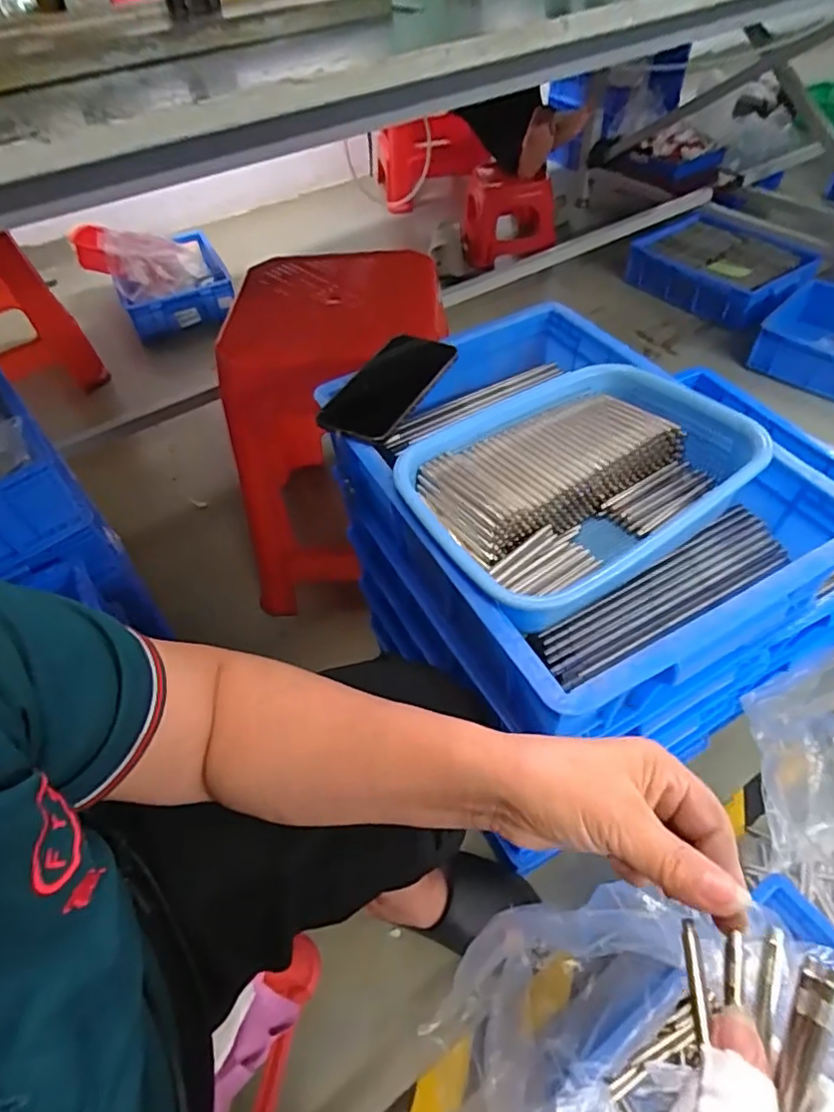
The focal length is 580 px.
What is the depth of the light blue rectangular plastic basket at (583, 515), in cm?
50.9
